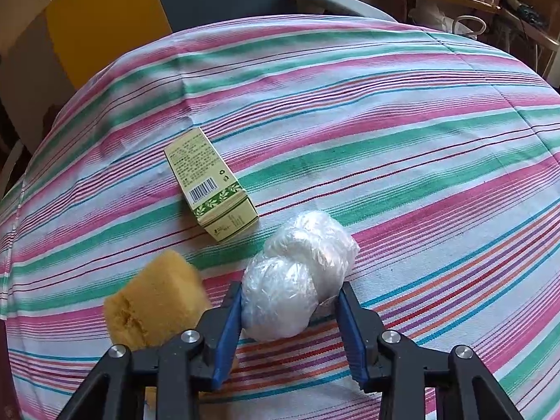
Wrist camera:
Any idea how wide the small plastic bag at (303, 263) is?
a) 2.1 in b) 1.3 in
b)

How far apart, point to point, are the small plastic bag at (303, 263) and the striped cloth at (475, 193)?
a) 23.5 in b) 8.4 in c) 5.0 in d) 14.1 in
c)

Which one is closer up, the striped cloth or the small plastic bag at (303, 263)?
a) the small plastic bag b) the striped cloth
a)

